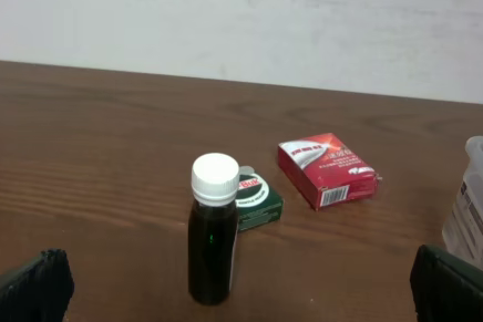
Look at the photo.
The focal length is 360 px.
1. What's nearer the camera in this picture, the red box at column 335, row 179 or the small dark bottle?
The small dark bottle.
2. open gripper how much for the red box at column 335, row 179, in millimetres?
76 millimetres.
3. Compute the norm of the vector from the small dark bottle at column 214, row 172 to the dark green Zam-Buk ointment box at column 258, row 199. Give it in millimetres.
120 millimetres.
4. What does the small dark bottle measure across, in millimetres?
30 millimetres.
5. What distance is the dark green Zam-Buk ointment box at column 258, row 199 from the camera at, in millimetres?
324 millimetres.
